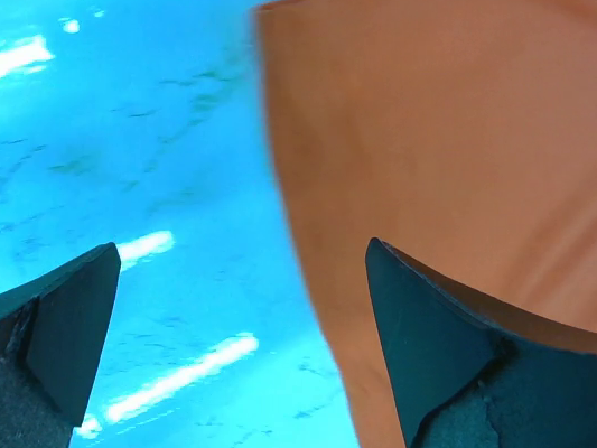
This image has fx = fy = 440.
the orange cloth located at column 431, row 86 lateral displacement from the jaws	Right 8.6 centimeters.
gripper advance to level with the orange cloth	8.5 centimeters.
